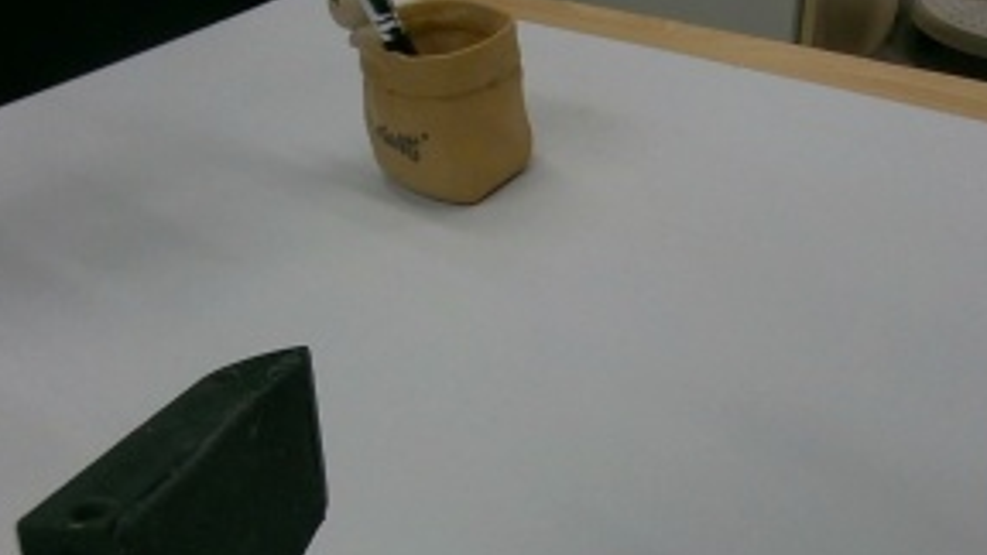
> Width of the small tan pot located at <450, 131> please. Roughly is fine.
In reality, the small tan pot located at <450, 131> is 8 cm wide.
